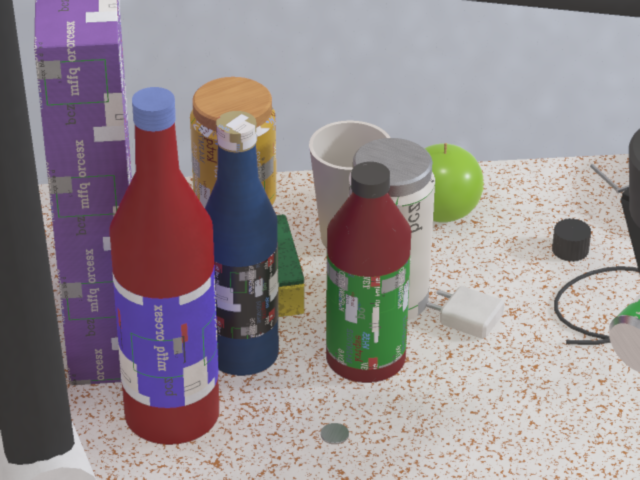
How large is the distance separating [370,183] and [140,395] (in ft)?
0.789

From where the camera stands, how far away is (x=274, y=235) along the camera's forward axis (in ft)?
4.909

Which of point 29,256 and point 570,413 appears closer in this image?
point 29,256

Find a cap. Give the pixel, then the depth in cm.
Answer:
(571, 239), 166.7 cm

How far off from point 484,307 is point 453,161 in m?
0.151

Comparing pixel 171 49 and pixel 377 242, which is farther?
pixel 171 49

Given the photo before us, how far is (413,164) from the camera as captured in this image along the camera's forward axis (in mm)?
1537

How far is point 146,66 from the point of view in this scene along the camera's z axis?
2054mm

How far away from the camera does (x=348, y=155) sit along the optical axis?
1.683 m

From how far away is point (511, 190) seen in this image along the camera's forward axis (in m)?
1.760

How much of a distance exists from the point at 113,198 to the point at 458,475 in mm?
339

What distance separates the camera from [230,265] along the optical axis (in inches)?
58.71

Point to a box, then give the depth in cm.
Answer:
(84, 170), 142.0 cm

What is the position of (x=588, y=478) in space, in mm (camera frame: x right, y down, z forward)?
(206, 183, 1475)

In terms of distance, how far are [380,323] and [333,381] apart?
0.073m

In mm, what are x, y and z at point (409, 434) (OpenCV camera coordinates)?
(70, 153, 1511)

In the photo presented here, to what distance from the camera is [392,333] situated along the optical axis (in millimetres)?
1533

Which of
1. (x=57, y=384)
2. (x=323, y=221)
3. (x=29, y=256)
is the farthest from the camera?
(x=323, y=221)

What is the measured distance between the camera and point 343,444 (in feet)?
4.929
